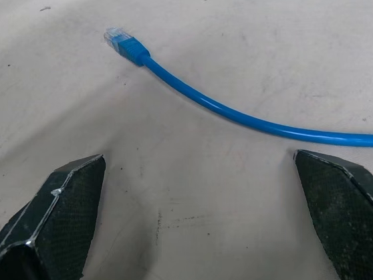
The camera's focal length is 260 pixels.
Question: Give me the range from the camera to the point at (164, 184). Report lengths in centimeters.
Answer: About 10.2 centimeters from the camera.

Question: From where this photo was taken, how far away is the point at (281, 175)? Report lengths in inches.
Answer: 4.0 inches from the camera.

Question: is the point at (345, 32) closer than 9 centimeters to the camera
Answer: No.

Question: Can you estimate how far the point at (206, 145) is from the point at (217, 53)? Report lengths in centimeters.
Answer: Just about 6.0 centimeters.

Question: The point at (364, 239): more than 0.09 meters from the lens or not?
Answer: No.

